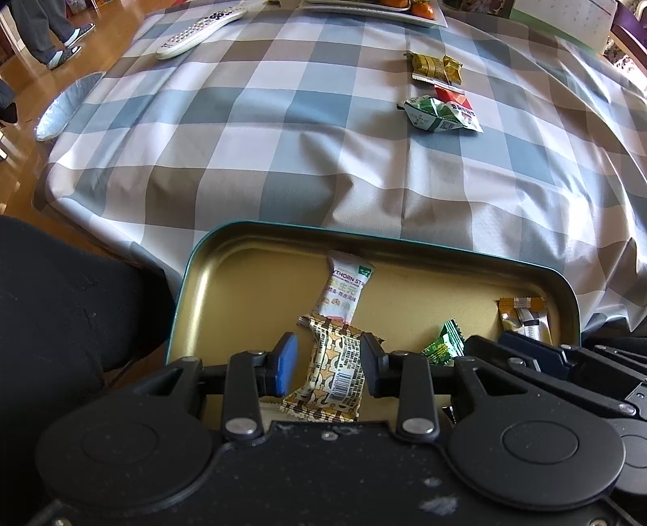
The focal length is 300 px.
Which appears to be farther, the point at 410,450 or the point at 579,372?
the point at 579,372

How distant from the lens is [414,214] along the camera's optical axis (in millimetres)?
252

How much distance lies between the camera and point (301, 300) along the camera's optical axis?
0.224 metres

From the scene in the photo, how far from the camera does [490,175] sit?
0.278 metres

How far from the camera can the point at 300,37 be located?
356 millimetres

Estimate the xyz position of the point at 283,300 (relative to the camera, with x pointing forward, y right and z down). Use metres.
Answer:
(0.223, -0.036, 0.026)

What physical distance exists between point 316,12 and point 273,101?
27.4cm

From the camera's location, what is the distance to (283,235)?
0.721 ft

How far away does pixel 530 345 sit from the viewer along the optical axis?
0.478 ft

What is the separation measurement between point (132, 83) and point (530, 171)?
574mm

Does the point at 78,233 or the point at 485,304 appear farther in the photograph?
the point at 78,233

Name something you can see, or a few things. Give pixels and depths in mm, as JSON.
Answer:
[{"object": "white remote control", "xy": [201, 30], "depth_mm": 334}, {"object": "green packet", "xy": [439, 115], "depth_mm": 269}, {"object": "brown patterned packet", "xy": [335, 376], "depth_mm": 189}, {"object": "white hawthorn packet", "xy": [343, 291], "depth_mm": 211}, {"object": "olive-gold packet", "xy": [434, 66], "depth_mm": 304}]

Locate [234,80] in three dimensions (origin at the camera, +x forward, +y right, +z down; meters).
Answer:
(0.319, -0.125, -0.238)

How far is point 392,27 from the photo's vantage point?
1.227 feet

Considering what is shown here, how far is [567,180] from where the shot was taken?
28.6cm

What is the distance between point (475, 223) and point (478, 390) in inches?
8.19

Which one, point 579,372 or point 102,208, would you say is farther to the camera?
point 102,208

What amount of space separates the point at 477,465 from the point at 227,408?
58mm
